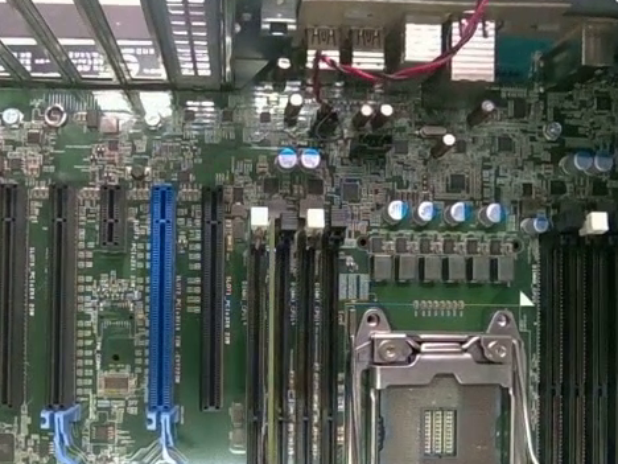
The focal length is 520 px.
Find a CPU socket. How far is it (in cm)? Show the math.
Pixel: (444, 462)
Endpoints: (346, 429), (531, 432)
Size in pixels = √((531 − 346)² + (432 − 429)²) = 185 px
Physical size ≈ 7.9 cm
Distance from the camera = focal length × physical size ÷ size in pixels = 520 × 7.9 ÷ 185 = 22.2 cm
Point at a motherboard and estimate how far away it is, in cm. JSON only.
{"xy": [361, 292], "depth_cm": 21.9}
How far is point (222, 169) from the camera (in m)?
0.219
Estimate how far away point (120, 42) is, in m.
0.182
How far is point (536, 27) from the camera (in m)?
0.200
